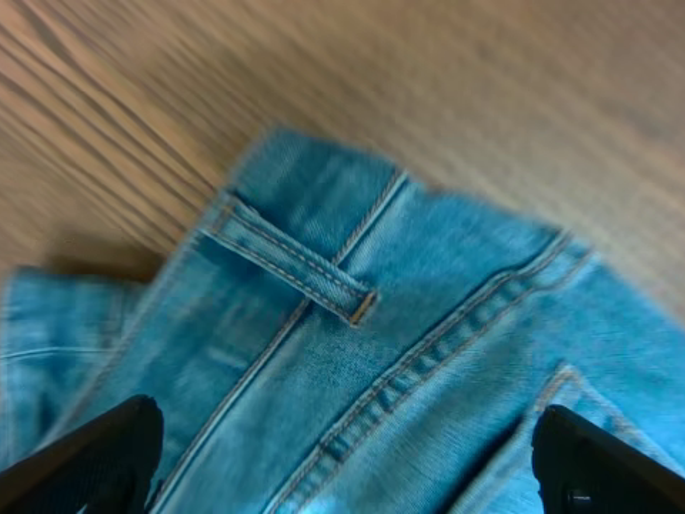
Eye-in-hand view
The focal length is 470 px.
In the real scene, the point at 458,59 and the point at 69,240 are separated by 16.8 cm, point to point.
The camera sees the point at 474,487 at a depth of 17.9 cm.
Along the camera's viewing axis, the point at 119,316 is 18.1 cm out.
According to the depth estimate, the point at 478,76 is 17.8 cm from the camera.
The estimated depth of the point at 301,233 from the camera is 17.7 cm.
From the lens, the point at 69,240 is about 18.4 cm away.
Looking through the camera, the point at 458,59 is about 17.8 cm away.
